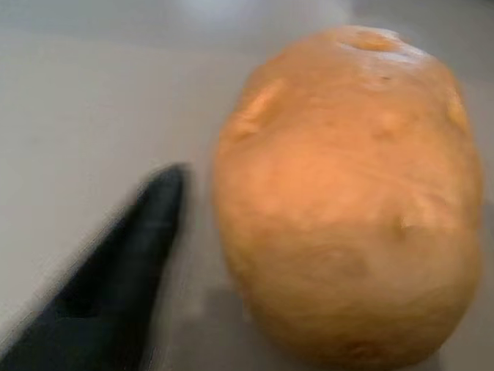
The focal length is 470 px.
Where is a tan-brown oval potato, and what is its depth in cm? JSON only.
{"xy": [347, 186], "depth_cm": 8.0}
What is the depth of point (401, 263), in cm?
8.1
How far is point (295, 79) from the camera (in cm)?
9.0
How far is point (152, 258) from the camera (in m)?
0.087
